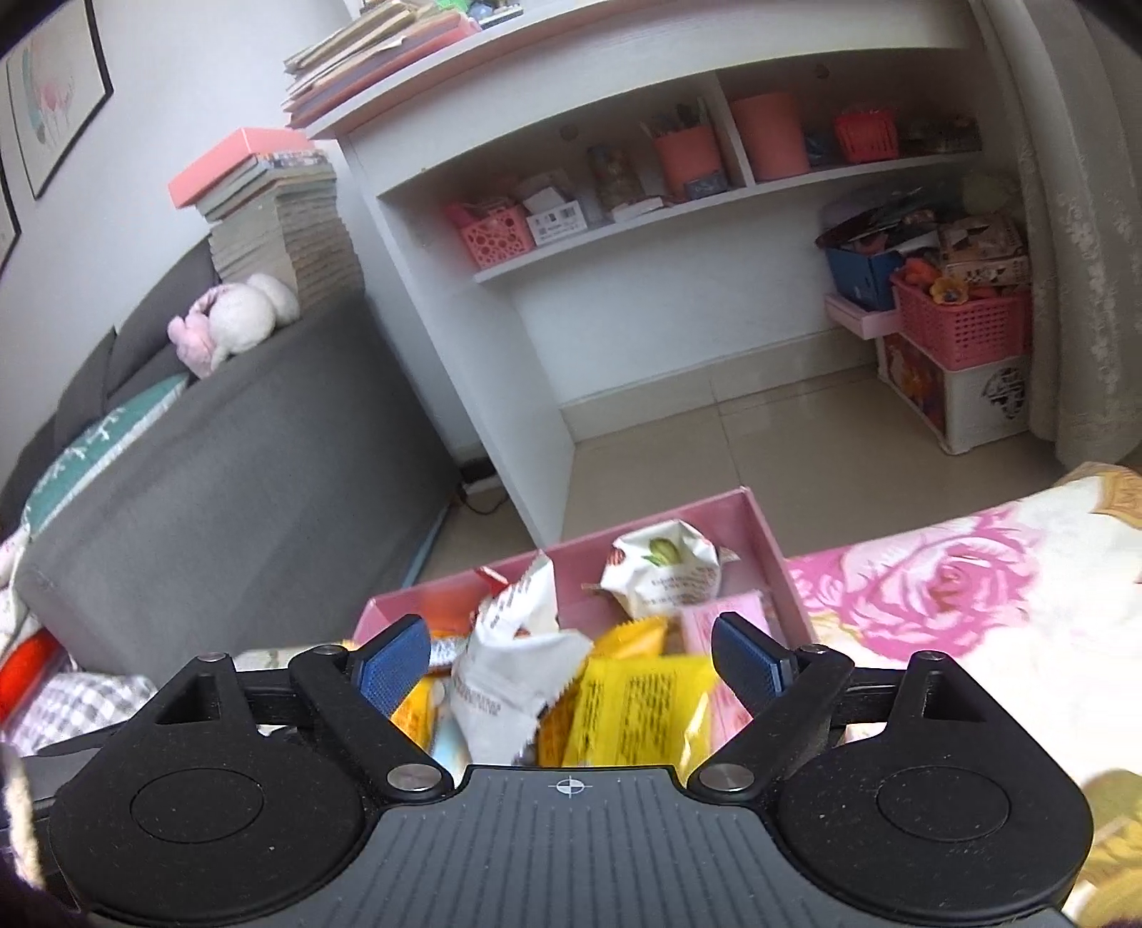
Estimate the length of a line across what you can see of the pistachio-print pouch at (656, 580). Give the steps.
True size ≈ 5.3 cm
Opposite edges: (632, 617), (693, 526)
Apparent size = √((693 - 632)² + (617 - 526)²) = 110 px
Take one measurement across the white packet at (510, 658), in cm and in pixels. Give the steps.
True size ≈ 4.3 cm
Opposite edges: (470, 633), (562, 692)
Apparent size = √((562 - 470)² + (692 - 633)²) = 109 px
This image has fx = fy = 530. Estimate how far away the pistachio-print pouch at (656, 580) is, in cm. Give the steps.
Distance = focal length × true size / apparent size = 530 × 5.3 / 110 = 25.5 cm
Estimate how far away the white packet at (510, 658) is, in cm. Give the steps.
Distance = focal length × true size / apparent size = 530 × 4.3 / 109 = 20.9 cm
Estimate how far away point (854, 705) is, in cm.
7.8
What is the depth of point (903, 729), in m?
0.059
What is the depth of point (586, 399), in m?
1.148
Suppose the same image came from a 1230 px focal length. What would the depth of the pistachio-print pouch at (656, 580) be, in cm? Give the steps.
Distance = focal length × true size / apparent size = 1230 × 5.3 / 110 = 59.3 cm
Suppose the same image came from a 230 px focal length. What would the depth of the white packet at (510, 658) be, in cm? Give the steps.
Distance = focal length × true size / apparent size = 230 × 4.3 / 109 = 9.1 cm
